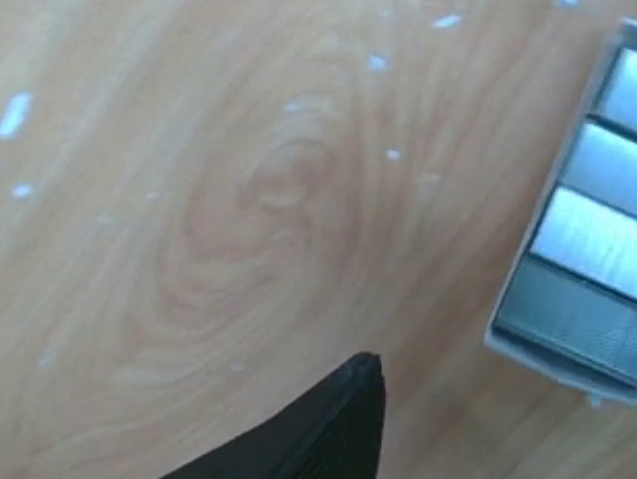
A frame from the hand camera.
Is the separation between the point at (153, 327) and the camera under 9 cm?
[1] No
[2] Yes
[1]
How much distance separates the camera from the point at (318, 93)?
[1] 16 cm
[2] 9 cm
[1]
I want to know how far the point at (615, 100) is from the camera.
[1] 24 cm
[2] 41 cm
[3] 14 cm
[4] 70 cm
[3]
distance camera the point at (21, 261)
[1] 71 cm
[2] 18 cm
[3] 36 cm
[2]
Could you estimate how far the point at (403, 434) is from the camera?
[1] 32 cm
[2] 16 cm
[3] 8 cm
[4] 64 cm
[2]
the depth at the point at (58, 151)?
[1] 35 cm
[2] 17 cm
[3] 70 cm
[2]
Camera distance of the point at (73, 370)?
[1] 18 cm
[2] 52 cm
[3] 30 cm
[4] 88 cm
[1]
